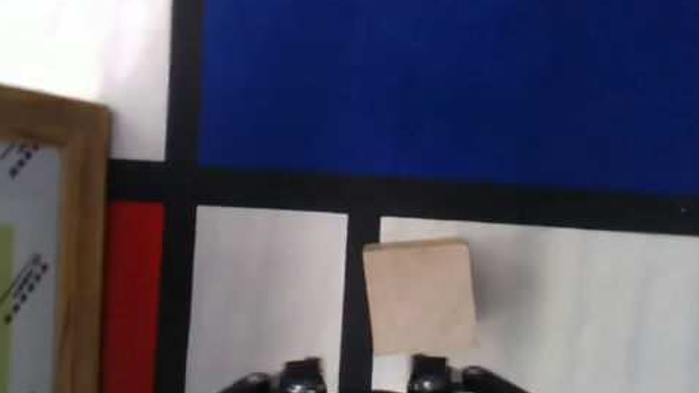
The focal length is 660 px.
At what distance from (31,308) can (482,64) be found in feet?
1.001

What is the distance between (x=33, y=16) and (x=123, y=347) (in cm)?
21.8

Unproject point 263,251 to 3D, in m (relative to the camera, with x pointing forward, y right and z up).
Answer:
(0.429, -0.055, -0.035)

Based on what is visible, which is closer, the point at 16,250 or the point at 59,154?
the point at 16,250

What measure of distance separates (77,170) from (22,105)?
5.4cm

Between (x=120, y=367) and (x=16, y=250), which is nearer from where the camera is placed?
(x=16, y=250)

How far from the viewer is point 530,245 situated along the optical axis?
16.54 inches

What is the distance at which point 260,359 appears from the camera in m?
0.430

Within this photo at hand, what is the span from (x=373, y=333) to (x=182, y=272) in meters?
0.136

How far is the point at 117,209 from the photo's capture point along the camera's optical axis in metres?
0.434

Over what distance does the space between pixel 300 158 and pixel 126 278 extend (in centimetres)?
13.4

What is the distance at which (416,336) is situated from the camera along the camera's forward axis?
0.371m

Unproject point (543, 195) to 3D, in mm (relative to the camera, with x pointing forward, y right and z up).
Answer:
(419, 124, 0)

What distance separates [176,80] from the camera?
0.431 meters

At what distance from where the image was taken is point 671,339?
41.6cm

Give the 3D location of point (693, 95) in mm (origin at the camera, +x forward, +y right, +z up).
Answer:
(414, 218, 64)

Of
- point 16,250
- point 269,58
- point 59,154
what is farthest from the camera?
point 269,58

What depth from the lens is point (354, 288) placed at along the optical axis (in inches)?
16.79

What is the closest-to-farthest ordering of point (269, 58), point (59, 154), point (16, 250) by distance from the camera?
point (16, 250)
point (59, 154)
point (269, 58)

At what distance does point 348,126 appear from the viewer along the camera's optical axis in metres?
0.426

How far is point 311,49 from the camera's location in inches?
16.79

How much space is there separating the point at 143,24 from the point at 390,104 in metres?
0.166
